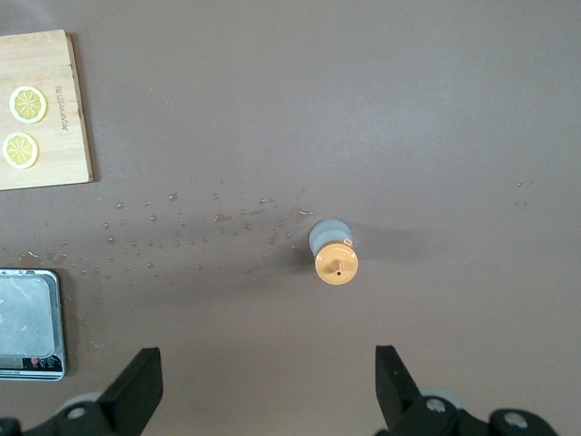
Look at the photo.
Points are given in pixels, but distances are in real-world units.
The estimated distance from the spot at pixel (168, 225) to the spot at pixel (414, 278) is 43cm.
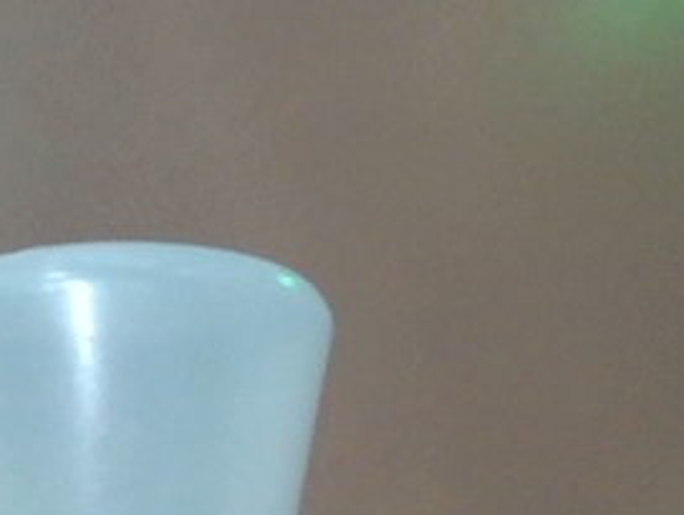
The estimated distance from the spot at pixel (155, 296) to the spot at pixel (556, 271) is 33cm.
